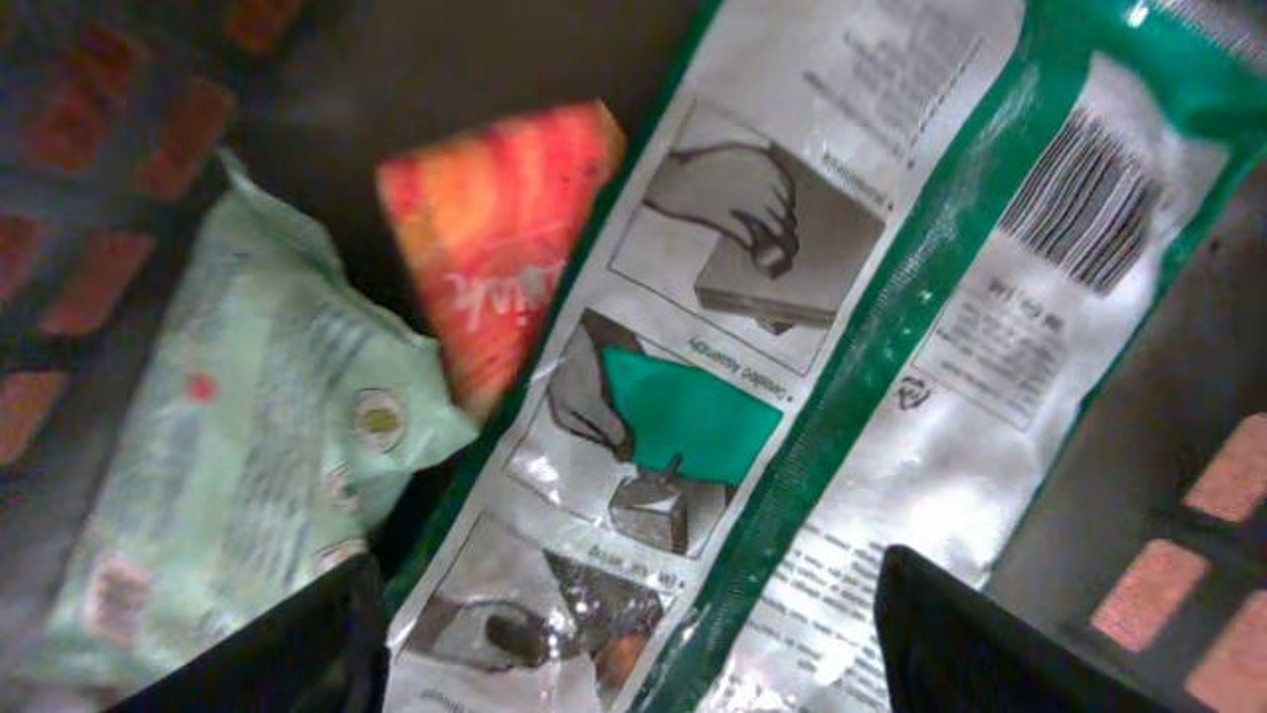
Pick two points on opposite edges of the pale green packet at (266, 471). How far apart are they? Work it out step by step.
Physical size ≈ 5.9 cm
Edge pixels: (127, 416), (383, 518)
Size in the image = √((383 − 127)² + (518 − 416)²) = 276 px
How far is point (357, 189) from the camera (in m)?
0.148
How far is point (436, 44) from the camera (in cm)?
14.7
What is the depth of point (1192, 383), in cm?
15.8
